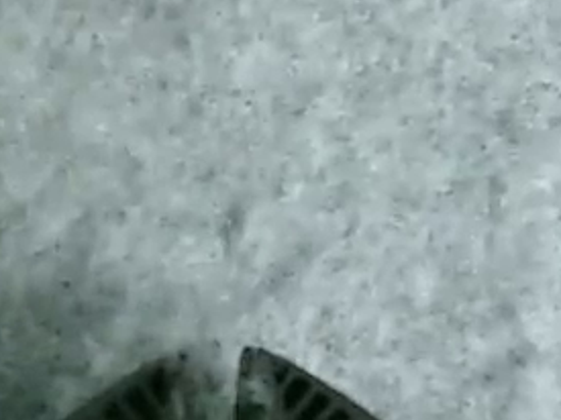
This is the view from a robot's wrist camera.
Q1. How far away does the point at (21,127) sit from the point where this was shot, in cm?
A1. approximately 16.0 cm

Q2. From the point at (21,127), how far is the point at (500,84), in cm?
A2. approximately 8.5 cm

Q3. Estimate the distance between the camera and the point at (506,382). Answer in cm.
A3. approximately 15.2 cm

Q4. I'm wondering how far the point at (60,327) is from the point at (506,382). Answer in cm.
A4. approximately 7.4 cm

